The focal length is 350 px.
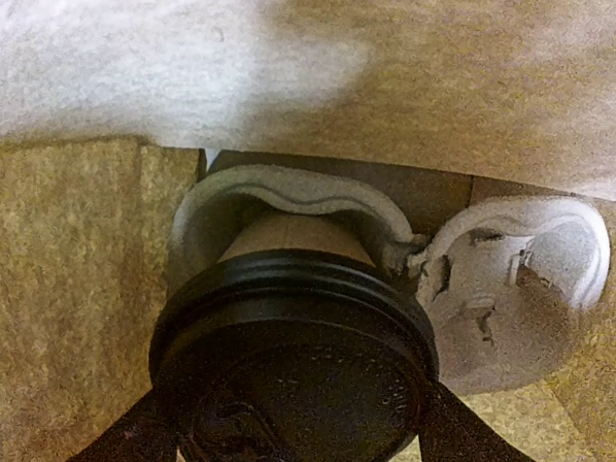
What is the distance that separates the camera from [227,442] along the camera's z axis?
0.278 ft

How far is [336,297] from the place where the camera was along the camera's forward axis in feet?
0.276

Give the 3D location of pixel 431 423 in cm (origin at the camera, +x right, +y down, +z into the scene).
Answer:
(3.3, 5.2, 8.2)

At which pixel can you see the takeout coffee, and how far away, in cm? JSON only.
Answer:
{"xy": [294, 369], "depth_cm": 8.0}

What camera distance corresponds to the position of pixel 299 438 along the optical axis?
0.086 m

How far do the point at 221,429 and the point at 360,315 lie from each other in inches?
1.93

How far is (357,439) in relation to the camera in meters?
0.088

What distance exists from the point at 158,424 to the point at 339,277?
0.061 m

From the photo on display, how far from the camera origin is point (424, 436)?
0.285 ft

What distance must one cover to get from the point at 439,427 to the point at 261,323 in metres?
0.054

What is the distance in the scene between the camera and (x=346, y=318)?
7.9 centimetres

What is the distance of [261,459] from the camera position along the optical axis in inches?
3.44

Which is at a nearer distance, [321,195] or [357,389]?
[357,389]

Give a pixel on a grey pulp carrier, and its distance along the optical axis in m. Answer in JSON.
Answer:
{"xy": [287, 189], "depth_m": 0.148}

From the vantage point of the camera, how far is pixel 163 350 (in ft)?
0.281

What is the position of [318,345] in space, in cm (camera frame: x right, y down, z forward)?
(0.3, 2.6, 7.8)

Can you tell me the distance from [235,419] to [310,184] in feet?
0.318

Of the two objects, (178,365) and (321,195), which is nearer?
(178,365)
